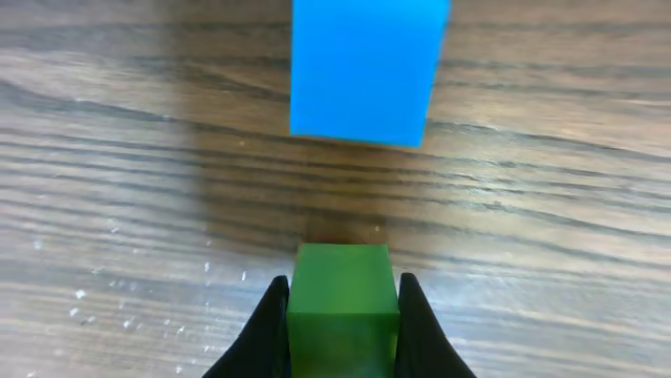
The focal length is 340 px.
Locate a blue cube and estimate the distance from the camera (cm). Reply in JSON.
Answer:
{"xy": [366, 68], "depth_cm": 6.2}

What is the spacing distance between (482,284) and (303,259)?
0.06 m

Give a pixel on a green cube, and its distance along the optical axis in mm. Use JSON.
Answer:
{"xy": [343, 275], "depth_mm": 92}

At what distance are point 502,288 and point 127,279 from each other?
131 millimetres

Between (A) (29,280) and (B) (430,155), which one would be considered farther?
(A) (29,280)

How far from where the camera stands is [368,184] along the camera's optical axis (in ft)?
0.33

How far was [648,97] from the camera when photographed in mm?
86

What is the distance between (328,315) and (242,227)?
0.04 meters

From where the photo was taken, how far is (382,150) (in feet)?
0.32

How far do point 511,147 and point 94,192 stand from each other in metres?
0.13

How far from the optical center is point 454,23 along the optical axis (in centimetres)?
8.2

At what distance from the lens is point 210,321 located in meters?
0.13

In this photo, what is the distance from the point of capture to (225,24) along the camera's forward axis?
8.5 centimetres

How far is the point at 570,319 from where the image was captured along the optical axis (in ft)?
0.39

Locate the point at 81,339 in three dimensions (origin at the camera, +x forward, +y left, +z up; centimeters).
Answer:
(13.9, 10.3, -6.0)

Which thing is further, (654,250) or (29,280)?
(29,280)

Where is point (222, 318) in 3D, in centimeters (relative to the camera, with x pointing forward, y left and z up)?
(12.8, 4.2, -4.7)

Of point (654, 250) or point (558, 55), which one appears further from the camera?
point (654, 250)

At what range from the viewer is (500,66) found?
8.5 centimetres
